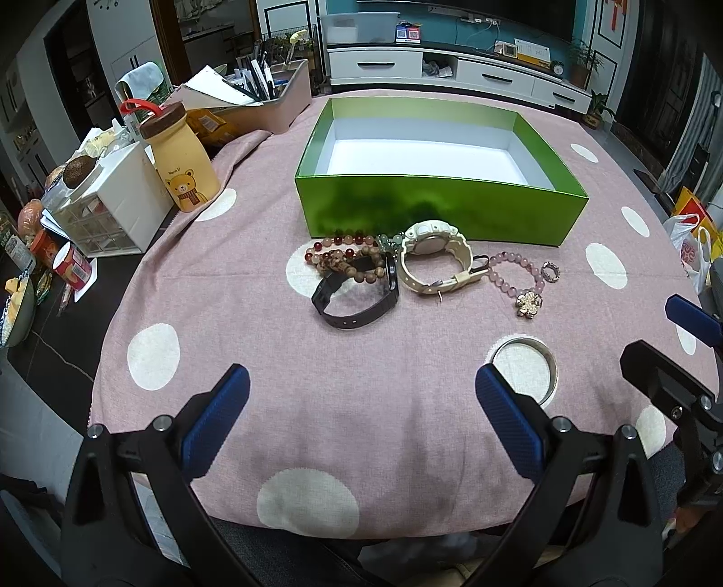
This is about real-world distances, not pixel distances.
Checking: how far is pixel (x=162, y=215) from pixel (x=249, y=458)?

Approx. 33.5 cm.

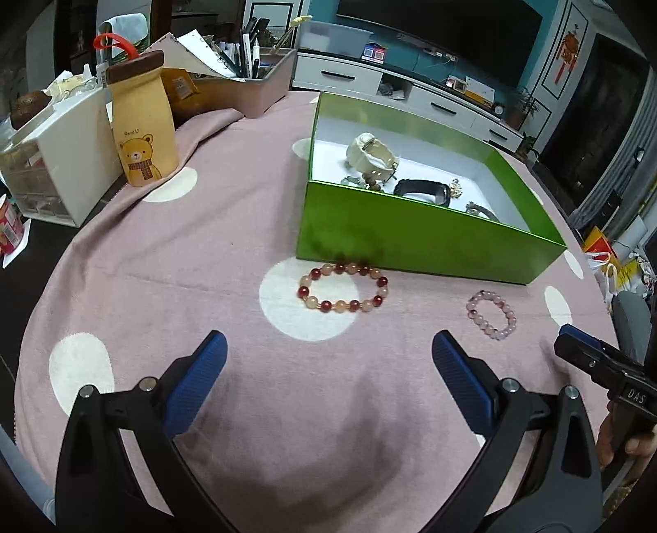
Checking: how far is pixel (x=433, y=200) from pixel (x=442, y=110)?

Approx. 181.8 cm.

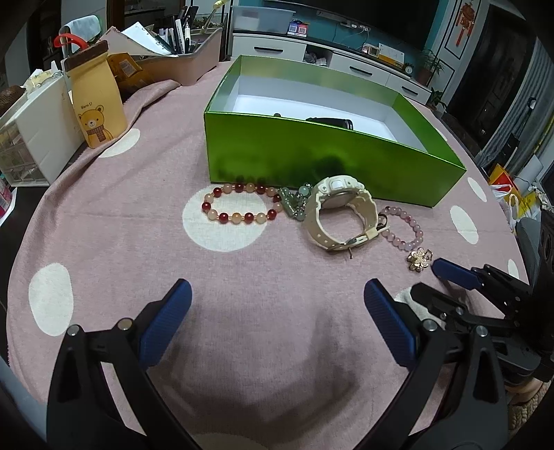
Checking: how far is pixel (x=381, y=58) from pixel (x=289, y=143)?

Approx. 230.0 cm.

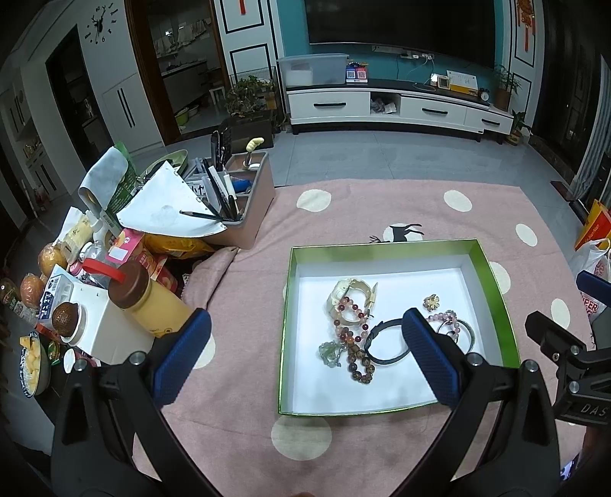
Checking: how far is pixel (x=201, y=81) from pixel (x=271, y=431)?

Approx. 392.7 cm.

